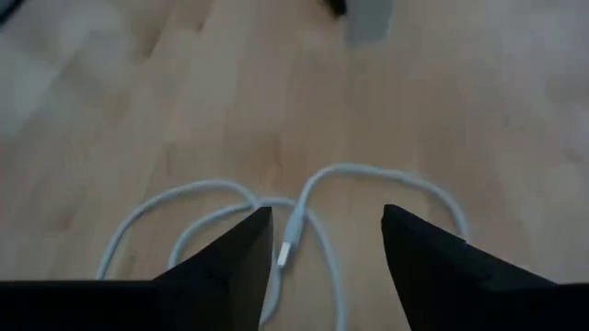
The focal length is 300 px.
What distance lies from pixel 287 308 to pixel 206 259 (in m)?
0.092

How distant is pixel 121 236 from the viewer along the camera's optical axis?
0.173 metres

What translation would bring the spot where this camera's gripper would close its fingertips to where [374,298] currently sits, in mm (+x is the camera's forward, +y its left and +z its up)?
(30, -25, -44)

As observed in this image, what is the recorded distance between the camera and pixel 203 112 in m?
0.217

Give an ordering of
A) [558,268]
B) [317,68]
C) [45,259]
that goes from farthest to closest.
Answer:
1. [317,68]
2. [45,259]
3. [558,268]

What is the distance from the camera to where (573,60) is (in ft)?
0.662

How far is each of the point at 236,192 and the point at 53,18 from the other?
307 millimetres

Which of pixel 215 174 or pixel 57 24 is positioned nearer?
pixel 215 174

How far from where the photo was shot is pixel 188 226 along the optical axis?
0.172 meters

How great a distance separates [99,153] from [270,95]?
0.417ft

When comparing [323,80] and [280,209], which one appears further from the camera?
[323,80]

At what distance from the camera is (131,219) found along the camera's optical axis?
178 mm

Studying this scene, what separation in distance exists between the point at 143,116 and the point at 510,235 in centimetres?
24.5

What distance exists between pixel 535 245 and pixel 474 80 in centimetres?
11.4

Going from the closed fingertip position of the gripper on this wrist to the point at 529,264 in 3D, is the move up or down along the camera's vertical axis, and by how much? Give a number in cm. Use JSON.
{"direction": "down", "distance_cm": 2.8}

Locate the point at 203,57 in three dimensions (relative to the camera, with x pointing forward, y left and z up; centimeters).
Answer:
(25.0, 7.9, 9.1)

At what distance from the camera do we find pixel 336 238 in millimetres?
158

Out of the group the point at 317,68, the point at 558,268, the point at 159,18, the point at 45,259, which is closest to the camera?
the point at 558,268

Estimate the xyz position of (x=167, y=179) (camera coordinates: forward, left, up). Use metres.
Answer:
(0.190, 0.083, -0.009)

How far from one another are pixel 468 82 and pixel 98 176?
0.848 ft

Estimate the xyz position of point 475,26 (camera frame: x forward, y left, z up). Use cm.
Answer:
(23.1, -13.9, 11.0)

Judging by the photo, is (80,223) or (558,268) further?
(80,223)

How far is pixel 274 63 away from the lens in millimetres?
236

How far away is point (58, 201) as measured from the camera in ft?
0.626

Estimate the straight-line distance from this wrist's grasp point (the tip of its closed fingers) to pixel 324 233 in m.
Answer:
0.053

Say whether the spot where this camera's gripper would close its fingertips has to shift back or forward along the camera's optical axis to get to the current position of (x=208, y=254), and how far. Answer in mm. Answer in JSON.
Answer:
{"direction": "back", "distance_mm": 42}

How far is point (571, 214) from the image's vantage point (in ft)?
0.492
